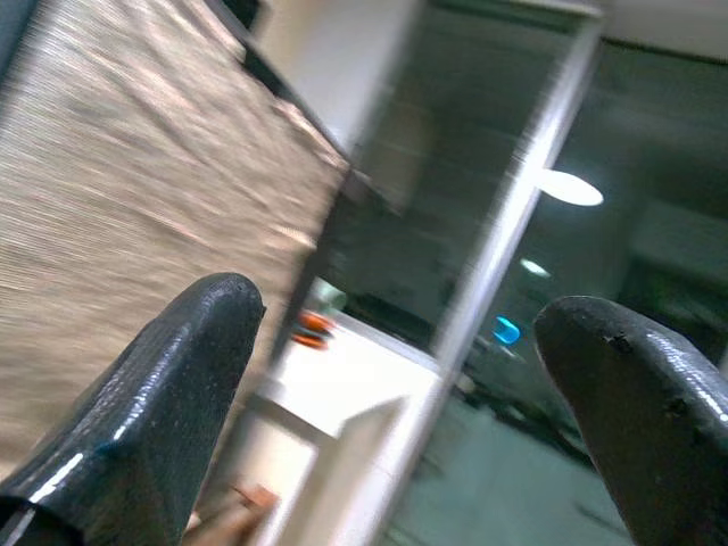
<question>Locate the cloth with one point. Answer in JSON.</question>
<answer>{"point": [137, 171]}</answer>
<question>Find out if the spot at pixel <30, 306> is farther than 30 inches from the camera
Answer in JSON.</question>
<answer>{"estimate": false}</answer>
